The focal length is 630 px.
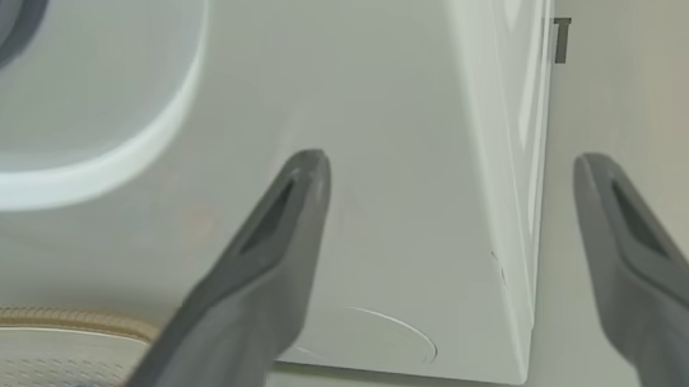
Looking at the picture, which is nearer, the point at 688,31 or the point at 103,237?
the point at 103,237

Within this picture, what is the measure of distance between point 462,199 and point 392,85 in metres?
0.069

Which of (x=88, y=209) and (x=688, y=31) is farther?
(x=688, y=31)

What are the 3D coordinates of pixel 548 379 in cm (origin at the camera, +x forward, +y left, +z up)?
(45.1, -14.4, -13.2)

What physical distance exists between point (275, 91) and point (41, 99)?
14.1 centimetres

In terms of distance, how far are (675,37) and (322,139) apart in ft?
1.778

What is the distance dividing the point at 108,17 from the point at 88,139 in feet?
0.289

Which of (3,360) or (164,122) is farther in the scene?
(3,360)

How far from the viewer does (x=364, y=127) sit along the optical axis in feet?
0.787

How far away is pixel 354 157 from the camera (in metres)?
0.257

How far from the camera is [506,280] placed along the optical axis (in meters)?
0.320

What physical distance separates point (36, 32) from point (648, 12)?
2.059 feet

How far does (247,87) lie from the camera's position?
23.7 centimetres

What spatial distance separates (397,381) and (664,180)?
283 millimetres

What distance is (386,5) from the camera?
0.625 feet

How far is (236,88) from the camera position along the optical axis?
240 mm

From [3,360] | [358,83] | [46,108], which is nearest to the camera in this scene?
[358,83]

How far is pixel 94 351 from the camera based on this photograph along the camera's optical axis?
432 millimetres

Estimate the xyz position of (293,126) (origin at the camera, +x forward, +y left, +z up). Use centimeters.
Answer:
(25.0, 2.0, 2.7)

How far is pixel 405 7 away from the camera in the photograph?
189mm

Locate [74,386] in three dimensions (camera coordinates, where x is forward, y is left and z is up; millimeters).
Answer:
(457, 177, -125)

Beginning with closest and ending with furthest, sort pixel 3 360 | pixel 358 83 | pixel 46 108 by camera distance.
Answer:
pixel 358 83
pixel 46 108
pixel 3 360

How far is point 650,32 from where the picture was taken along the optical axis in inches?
25.18
